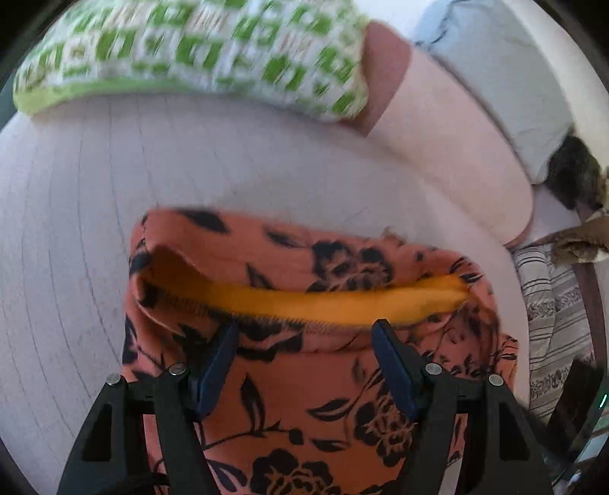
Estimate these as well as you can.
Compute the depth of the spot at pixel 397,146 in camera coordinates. Approximately 39cm.
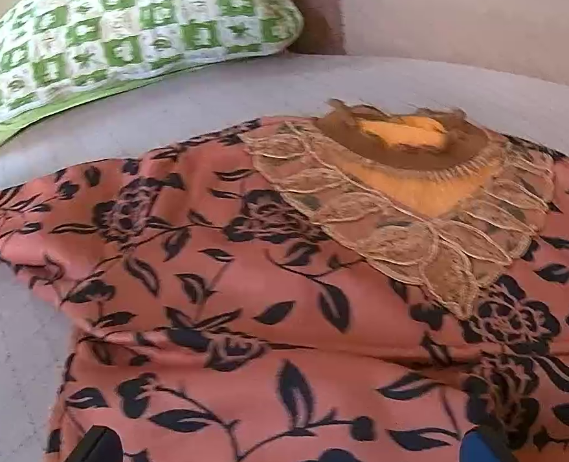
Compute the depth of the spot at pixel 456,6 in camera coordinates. Approximately 51cm.
